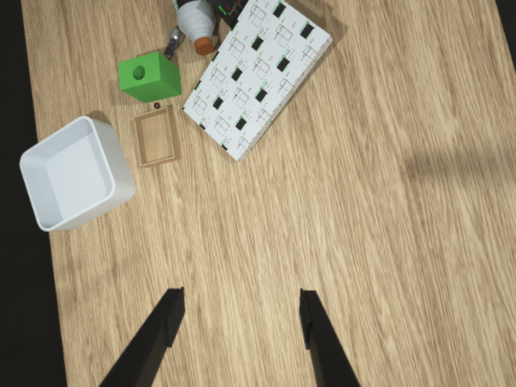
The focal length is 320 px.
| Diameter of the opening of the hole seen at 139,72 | 2.3 centimetres |
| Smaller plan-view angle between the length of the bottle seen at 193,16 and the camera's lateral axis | 74 deg |
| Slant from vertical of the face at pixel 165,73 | 0 deg |
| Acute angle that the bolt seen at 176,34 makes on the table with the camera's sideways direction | 67 deg |
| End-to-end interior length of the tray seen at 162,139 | 8.6 centimetres |
